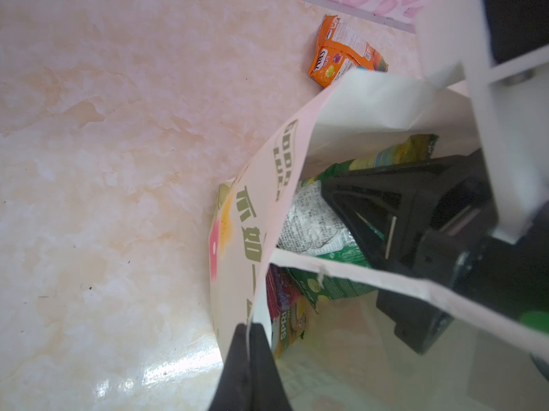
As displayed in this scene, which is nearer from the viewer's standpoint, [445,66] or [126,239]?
[445,66]

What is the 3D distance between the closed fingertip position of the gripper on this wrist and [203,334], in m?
0.24

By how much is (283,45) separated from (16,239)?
1.459 ft

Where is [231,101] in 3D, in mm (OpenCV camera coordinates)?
(-66, -146, 343)

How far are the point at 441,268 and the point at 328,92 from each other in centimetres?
8.2

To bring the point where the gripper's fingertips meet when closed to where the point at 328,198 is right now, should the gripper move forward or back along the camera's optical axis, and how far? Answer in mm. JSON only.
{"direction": "forward", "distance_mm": 82}

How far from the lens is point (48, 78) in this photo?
0.24m

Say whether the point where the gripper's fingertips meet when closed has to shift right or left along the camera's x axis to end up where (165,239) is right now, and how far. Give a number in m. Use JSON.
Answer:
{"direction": "left", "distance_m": 0.131}

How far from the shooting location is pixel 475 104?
92 millimetres

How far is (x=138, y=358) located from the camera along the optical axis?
0.26 meters

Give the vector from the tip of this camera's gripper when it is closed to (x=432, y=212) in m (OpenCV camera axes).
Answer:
(0.079, -0.048, 0.015)

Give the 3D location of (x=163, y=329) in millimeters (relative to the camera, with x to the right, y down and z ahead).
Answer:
(-140, 146, 275)

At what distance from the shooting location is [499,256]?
0.332ft

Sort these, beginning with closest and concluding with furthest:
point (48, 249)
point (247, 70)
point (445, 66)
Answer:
point (445, 66) → point (48, 249) → point (247, 70)

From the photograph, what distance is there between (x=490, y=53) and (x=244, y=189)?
10.8cm

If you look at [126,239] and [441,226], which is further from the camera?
[126,239]

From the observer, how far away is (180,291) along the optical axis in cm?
28.8

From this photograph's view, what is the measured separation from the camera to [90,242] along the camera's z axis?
0.816 ft

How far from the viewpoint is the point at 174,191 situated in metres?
0.29

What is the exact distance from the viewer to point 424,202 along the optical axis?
4.32 inches

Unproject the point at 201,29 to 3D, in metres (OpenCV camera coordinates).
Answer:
(-0.110, -0.245, 0.332)

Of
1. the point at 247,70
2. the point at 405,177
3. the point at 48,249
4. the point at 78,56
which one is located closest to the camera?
the point at 405,177

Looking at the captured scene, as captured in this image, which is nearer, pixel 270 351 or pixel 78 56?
pixel 270 351

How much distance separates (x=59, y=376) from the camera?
0.741ft

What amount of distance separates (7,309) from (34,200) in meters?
0.11

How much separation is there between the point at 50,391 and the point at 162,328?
12.1 cm

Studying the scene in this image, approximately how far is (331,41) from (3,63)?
1.483ft
